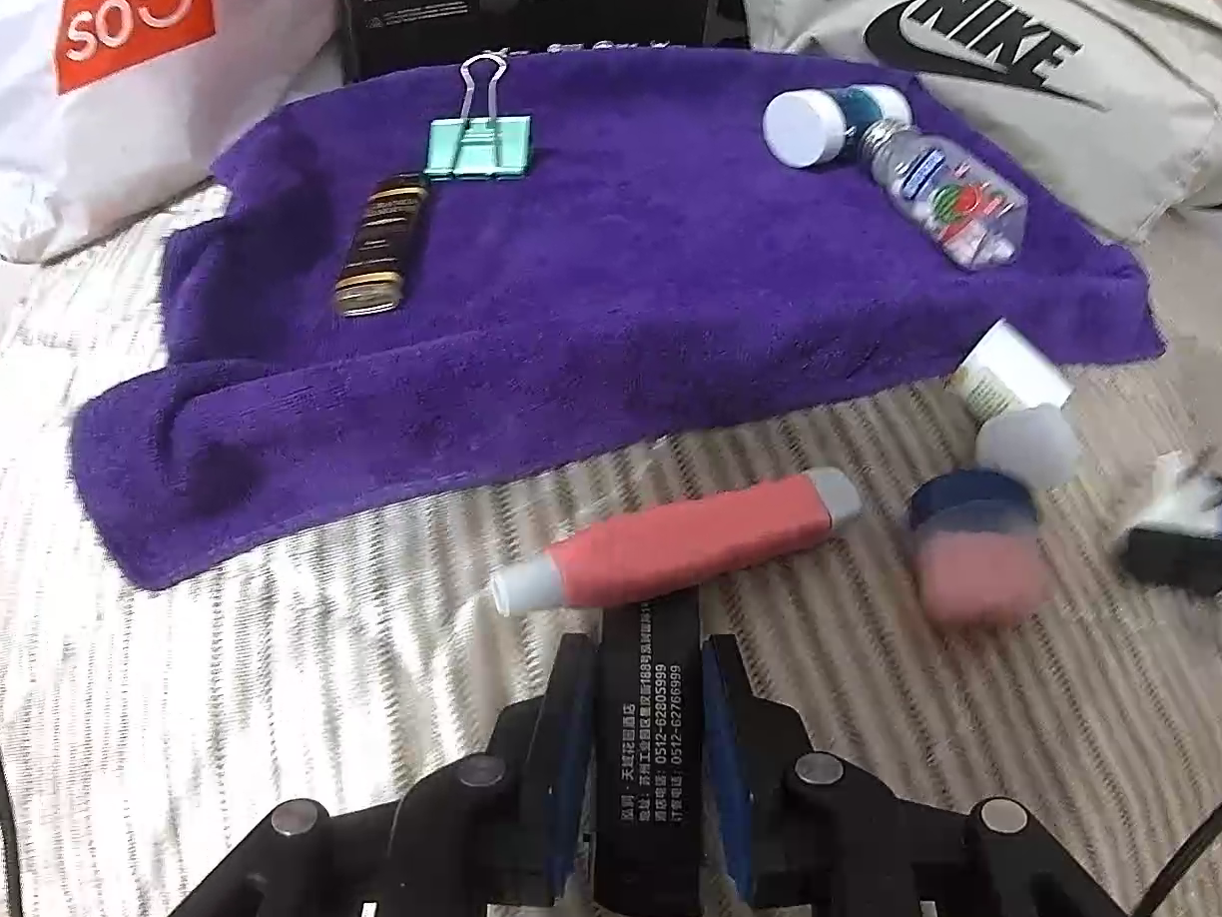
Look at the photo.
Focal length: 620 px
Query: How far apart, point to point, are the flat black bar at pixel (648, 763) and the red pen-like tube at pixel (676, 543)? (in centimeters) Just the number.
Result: 4.3
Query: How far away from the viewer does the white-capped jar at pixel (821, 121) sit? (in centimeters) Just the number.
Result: 21.9
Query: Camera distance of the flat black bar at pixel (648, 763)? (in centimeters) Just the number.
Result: 10.5
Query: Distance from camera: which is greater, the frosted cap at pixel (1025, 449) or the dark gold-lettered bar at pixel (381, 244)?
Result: dark gold-lettered bar
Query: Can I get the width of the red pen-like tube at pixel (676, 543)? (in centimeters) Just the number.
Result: 1.8
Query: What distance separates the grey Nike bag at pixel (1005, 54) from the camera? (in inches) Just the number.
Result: 9.0
